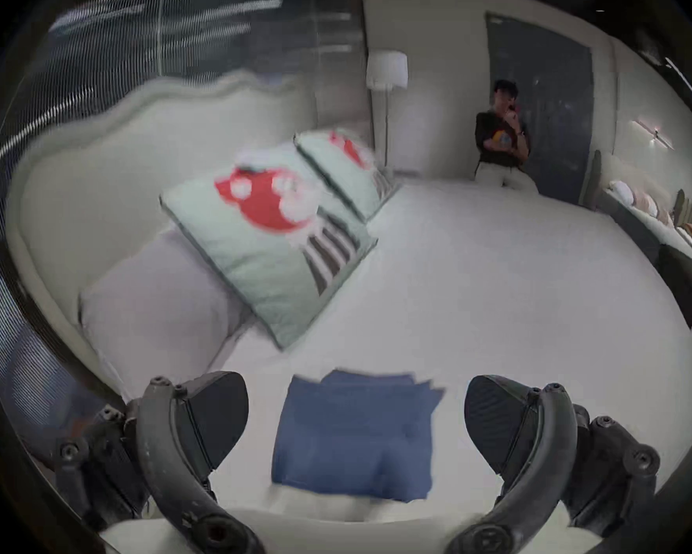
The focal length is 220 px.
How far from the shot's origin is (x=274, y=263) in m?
0.410

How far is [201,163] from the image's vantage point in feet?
1.926

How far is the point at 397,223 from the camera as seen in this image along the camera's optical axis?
744 millimetres

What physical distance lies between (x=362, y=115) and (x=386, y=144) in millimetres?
476

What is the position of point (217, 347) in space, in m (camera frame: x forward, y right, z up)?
(0.407, -0.271, -0.148)

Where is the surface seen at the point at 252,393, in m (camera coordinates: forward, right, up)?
(0.344, -0.169, -0.207)

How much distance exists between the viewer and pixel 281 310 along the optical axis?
1.335ft

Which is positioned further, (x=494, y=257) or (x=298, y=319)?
(x=494, y=257)

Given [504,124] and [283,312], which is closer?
[283,312]

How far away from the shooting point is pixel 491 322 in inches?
15.23

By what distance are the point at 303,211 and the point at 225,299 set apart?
0.835ft

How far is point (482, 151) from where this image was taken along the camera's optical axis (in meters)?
1.287

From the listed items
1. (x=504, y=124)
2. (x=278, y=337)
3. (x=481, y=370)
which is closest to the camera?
(x=481, y=370)

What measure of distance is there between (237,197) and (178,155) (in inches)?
15.49

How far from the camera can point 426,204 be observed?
0.846 meters

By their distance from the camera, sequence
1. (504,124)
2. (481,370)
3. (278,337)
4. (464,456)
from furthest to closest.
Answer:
(504,124)
(278,337)
(481,370)
(464,456)

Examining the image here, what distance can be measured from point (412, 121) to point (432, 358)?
8.463 feet

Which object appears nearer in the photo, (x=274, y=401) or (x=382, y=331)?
(x=274, y=401)

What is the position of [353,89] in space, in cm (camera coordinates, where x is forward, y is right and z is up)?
(160.5, 4.4, 175.6)

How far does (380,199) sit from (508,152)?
1.237 m

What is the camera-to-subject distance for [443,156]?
2.128m

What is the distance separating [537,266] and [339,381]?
0.600 meters

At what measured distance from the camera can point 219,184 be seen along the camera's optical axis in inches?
15.37
